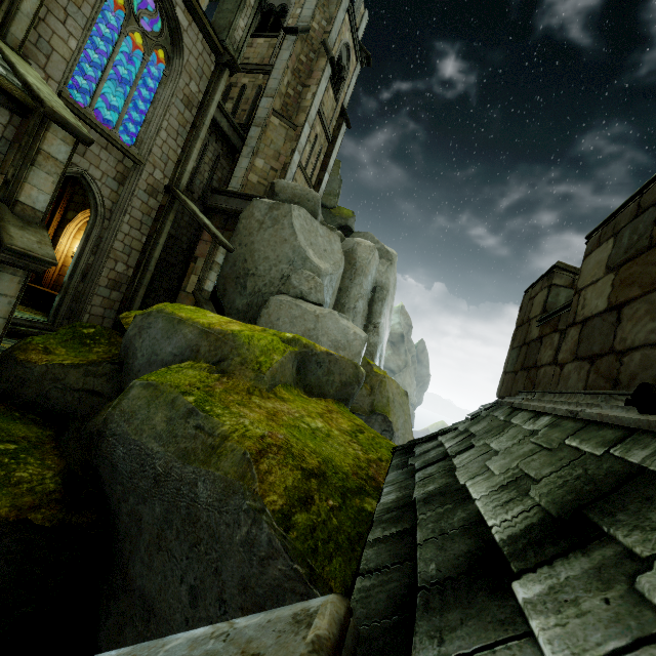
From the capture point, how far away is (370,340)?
785 inches

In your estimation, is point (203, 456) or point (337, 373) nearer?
point (203, 456)

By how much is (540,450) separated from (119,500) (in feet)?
16.9

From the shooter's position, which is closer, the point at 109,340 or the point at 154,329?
the point at 154,329

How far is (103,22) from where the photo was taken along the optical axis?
13.7 meters

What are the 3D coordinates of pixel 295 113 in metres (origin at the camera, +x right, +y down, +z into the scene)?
(-1.72, -11.44, 17.47)

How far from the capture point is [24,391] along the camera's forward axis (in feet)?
22.0

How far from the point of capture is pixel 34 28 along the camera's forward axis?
8.48 metres

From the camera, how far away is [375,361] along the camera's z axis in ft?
65.4

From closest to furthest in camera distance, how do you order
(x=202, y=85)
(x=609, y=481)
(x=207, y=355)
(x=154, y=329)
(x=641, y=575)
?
1. (x=641, y=575)
2. (x=609, y=481)
3. (x=207, y=355)
4. (x=154, y=329)
5. (x=202, y=85)

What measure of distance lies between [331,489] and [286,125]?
18.3 metres

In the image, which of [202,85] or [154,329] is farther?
[202,85]

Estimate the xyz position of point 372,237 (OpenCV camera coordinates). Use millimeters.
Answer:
(3178, -6465, 23375)

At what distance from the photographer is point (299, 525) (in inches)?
119

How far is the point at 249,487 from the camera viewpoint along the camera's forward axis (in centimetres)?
329

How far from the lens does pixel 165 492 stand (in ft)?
13.1

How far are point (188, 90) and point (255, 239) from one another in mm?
6272

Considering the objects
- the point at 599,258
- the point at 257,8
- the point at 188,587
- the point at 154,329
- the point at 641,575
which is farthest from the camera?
the point at 257,8

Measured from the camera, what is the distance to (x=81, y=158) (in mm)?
10602

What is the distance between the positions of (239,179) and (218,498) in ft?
52.0

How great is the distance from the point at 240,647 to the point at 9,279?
27.6ft

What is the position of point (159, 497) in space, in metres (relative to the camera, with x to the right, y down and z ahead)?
(-2.09, 2.10, 4.06)

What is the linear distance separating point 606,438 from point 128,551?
546 centimetres
